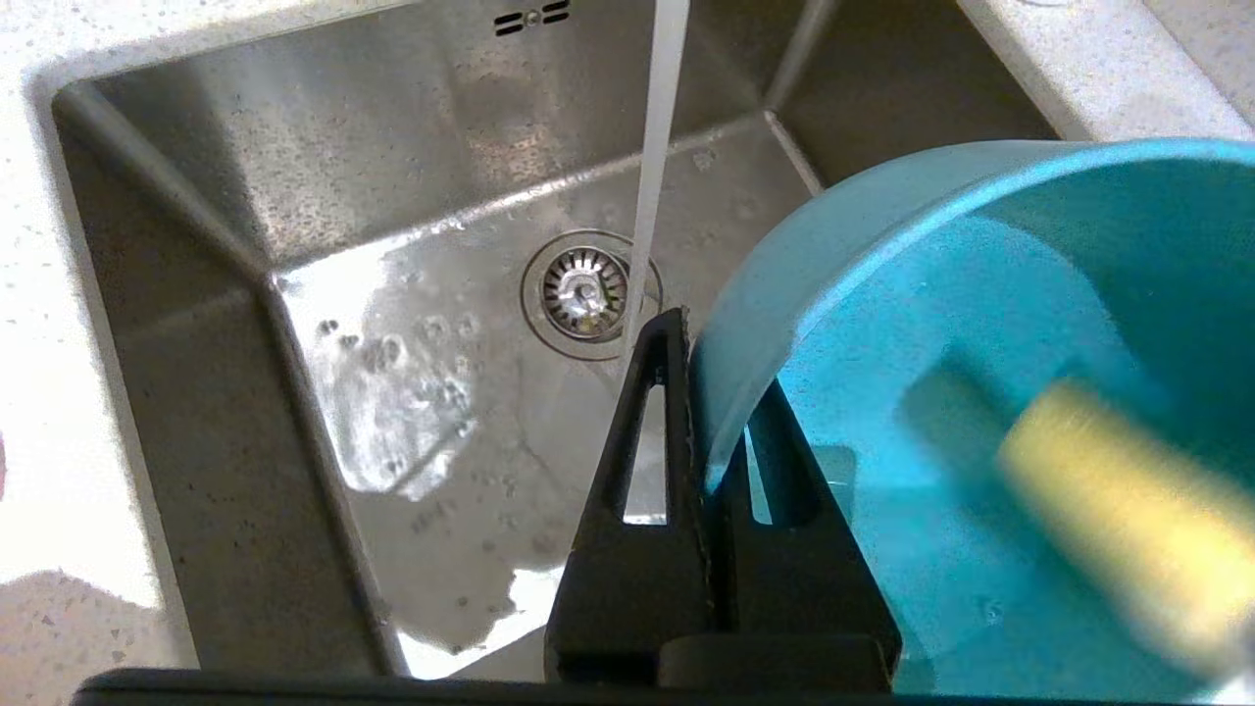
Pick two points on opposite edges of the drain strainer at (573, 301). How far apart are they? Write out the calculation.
Actual span ~ 10.7 cm
Edges: (570, 356), (578, 231)
Span in pixels = sqrt((578 - 570)**2 + (356 - 231)**2) = 125 px
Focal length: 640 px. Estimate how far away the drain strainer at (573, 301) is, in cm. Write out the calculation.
Depth = focal length * actual span / span in pixels = 640 * 10.7 / 125 = 54.8 cm
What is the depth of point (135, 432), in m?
0.254
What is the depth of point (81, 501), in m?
0.236
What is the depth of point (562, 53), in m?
0.418
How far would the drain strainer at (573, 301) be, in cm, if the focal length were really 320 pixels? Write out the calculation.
Depth = focal length * actual span / span in pixels = 320 * 10.7 / 125 = 27.4 cm
